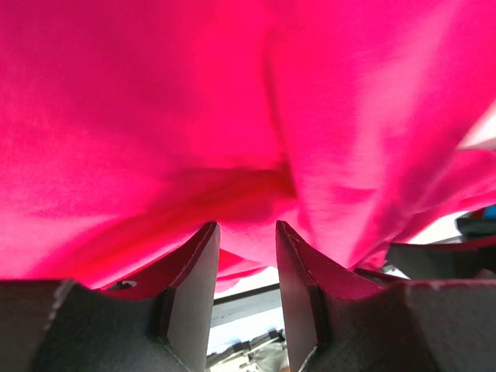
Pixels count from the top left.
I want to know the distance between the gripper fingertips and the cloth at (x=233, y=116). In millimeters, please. 55 millimeters
